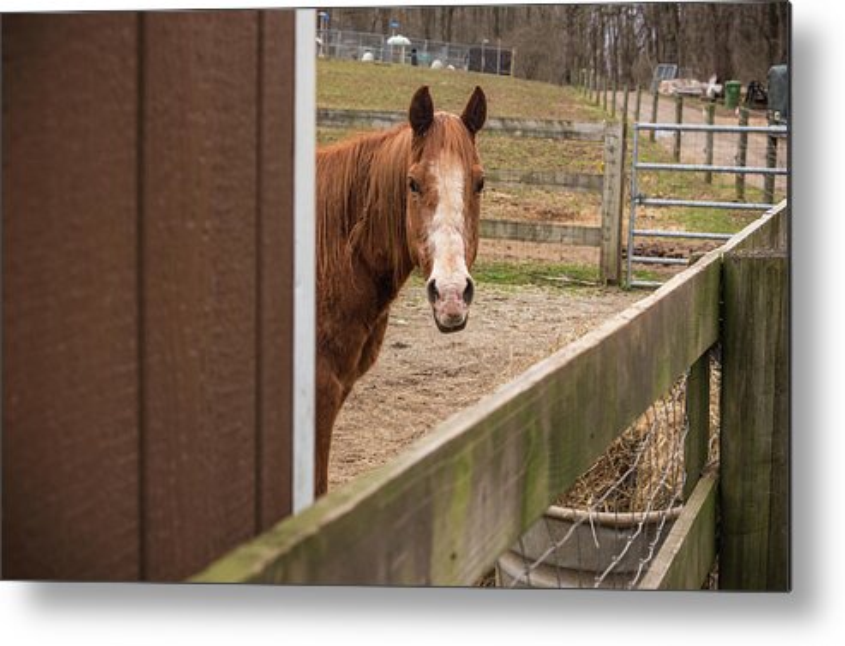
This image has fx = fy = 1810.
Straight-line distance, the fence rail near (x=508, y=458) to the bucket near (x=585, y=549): 1.92 m.
